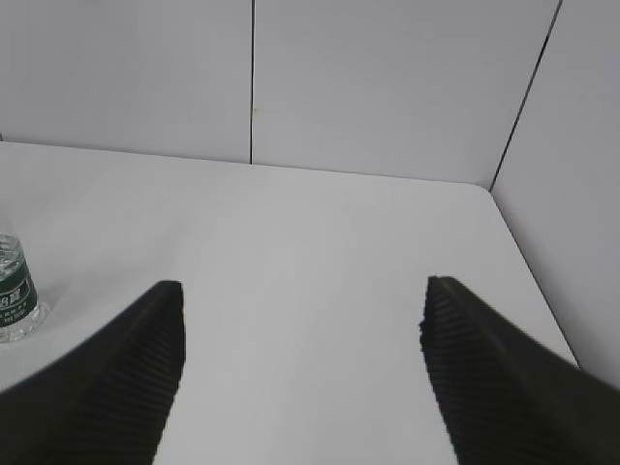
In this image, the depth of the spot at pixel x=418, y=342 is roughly 0.498 m.
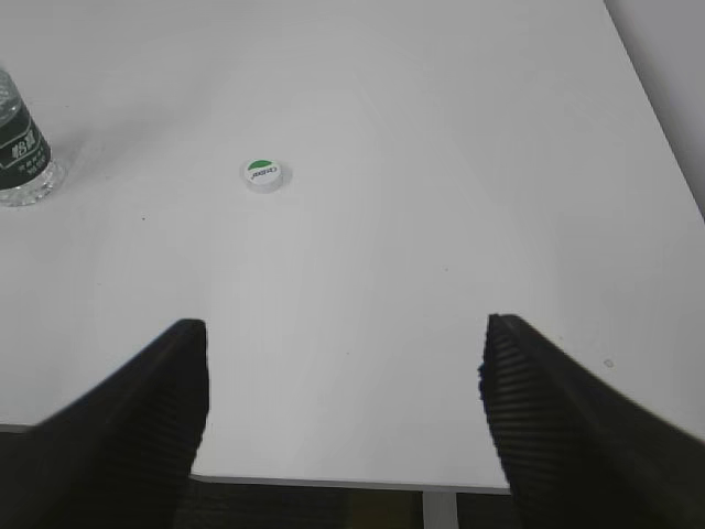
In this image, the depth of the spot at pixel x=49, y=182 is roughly 0.438 m.
